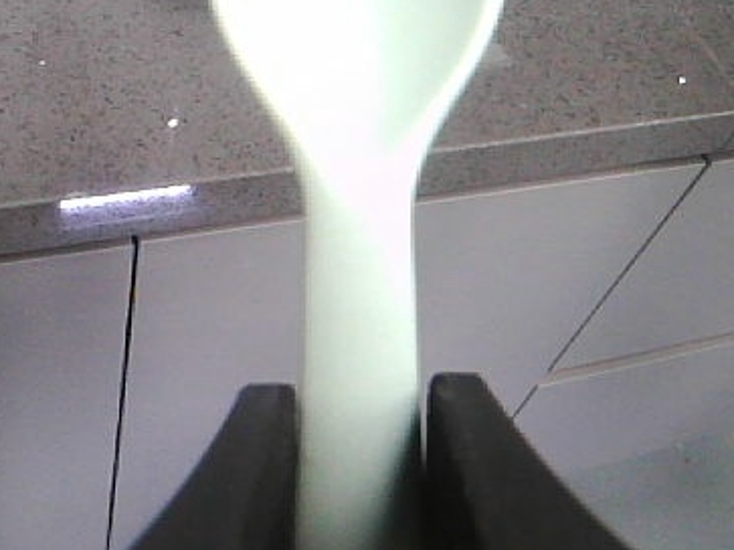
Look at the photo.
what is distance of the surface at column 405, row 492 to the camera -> 3.6 inches
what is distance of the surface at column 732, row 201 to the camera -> 29.8 inches
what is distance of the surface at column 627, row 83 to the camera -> 24.6 inches
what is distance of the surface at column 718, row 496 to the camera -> 57.4 inches
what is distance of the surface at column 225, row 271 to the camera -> 23.7 inches
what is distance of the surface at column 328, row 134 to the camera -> 4.8 inches
